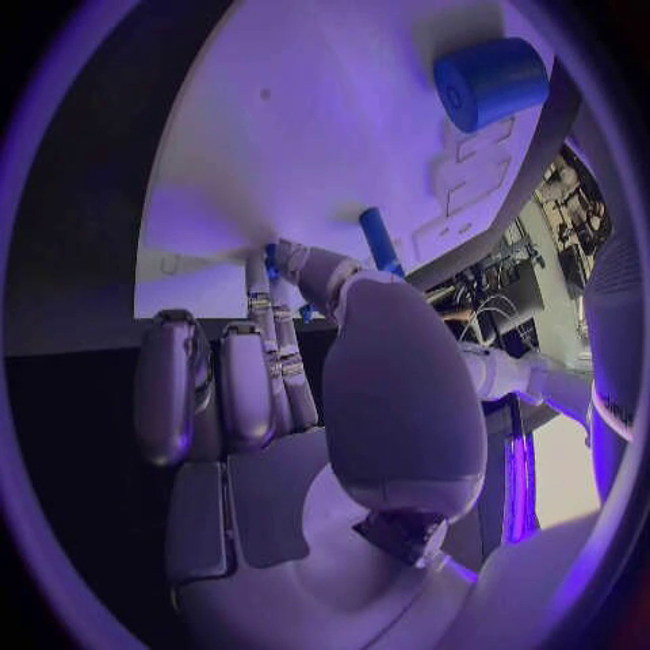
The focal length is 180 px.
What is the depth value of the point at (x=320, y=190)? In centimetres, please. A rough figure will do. Its depth is about 10 centimetres.
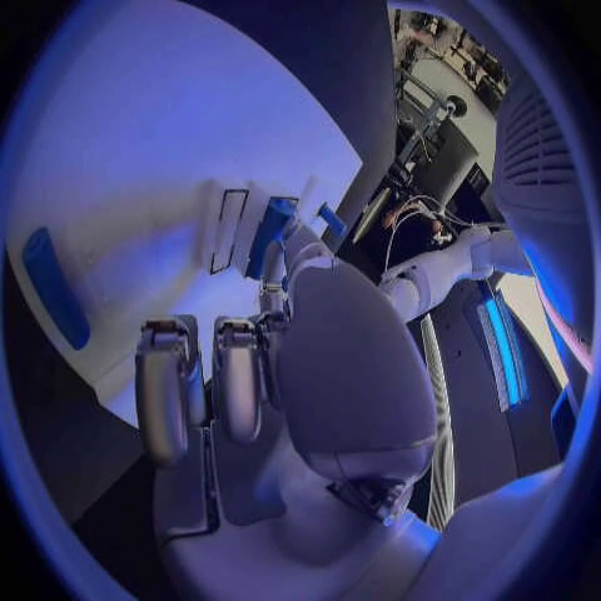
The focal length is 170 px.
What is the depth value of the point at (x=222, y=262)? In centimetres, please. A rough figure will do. Its depth is about 12 centimetres.
